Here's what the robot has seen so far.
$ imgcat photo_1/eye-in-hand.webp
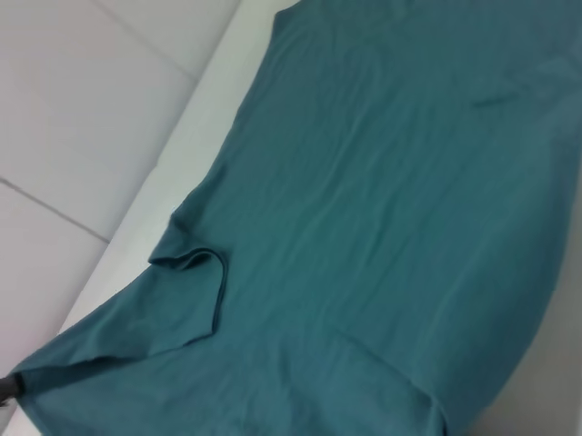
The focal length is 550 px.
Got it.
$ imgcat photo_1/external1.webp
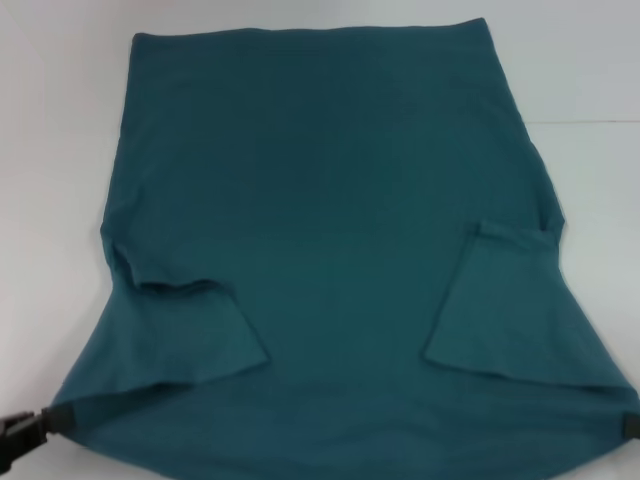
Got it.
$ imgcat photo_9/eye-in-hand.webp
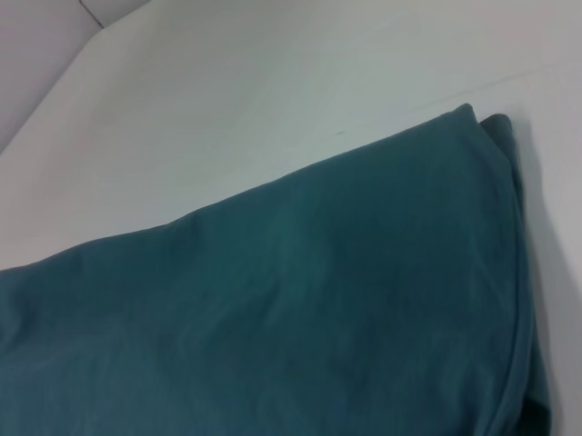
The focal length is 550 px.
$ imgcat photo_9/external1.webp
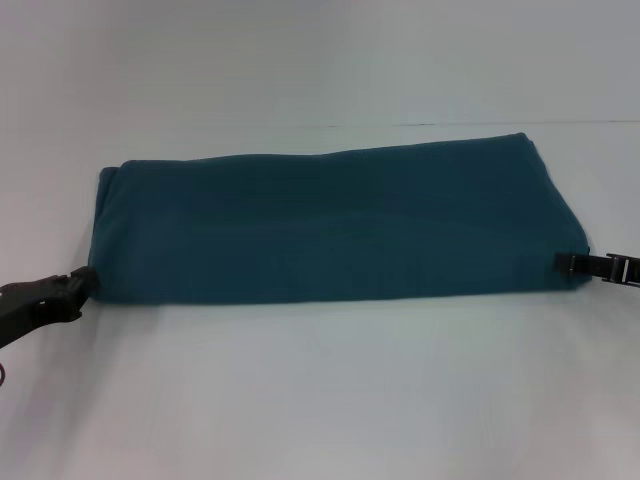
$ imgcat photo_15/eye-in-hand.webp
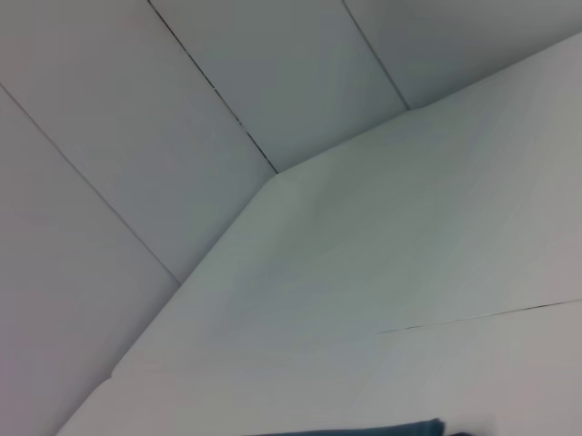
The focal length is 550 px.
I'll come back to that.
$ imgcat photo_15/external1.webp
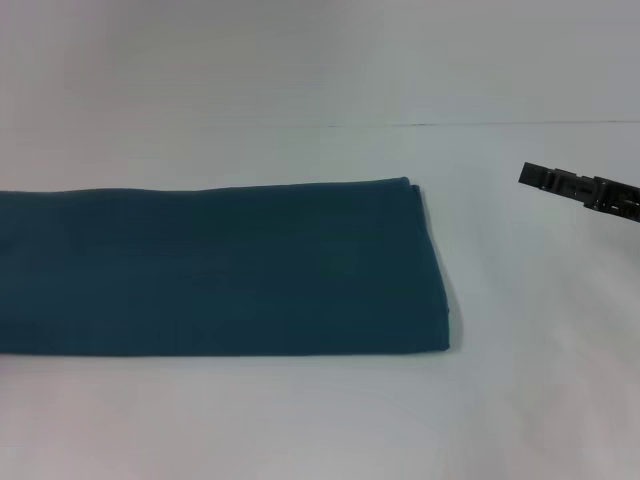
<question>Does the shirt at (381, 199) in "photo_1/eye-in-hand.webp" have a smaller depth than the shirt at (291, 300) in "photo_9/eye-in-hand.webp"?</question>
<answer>No</answer>
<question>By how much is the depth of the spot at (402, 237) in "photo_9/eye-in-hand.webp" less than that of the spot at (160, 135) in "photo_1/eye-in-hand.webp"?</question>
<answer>77.0cm</answer>
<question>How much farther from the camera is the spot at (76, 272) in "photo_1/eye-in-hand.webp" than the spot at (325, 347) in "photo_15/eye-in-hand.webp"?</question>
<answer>39.7cm</answer>
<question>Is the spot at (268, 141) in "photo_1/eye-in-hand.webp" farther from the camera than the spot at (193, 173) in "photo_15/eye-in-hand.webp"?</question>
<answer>No</answer>
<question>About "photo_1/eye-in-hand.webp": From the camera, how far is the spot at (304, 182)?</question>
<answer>About 50.6cm</answer>
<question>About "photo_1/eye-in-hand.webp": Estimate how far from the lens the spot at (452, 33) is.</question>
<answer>About 44.7cm</answer>
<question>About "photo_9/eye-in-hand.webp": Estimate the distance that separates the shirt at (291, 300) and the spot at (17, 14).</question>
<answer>About 94.2cm</answer>
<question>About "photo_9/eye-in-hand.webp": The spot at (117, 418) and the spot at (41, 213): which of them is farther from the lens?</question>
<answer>The spot at (41, 213)</answer>
